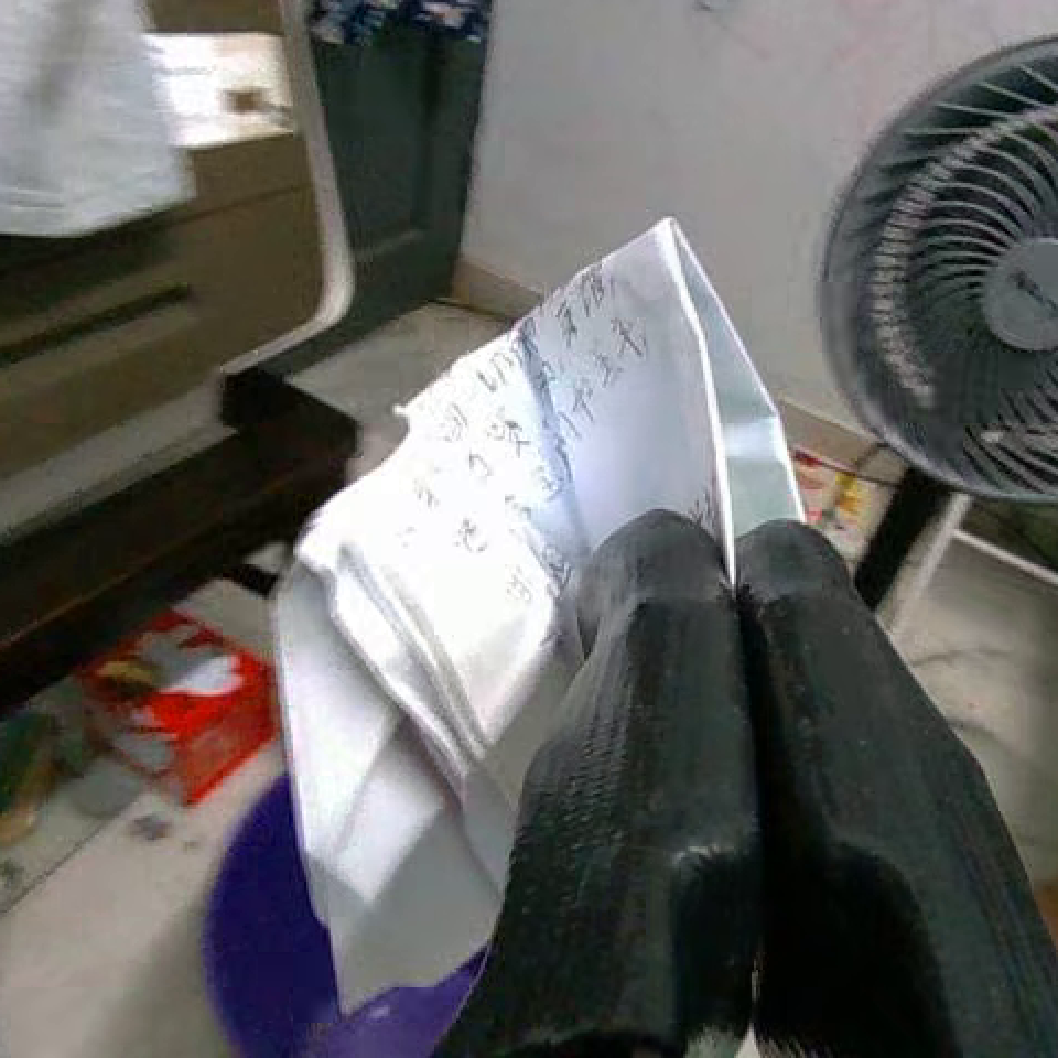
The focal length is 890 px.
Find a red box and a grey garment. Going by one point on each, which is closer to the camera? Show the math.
Red box: at (177, 699), depth ≈ 83.8 cm
Grey garment: at (56, 137), depth ≈ 34.8 cm
Comparison: 34.8 < 83.8
Answer: grey garment
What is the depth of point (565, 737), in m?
0.063
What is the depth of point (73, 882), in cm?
81.1
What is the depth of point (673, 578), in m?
0.076
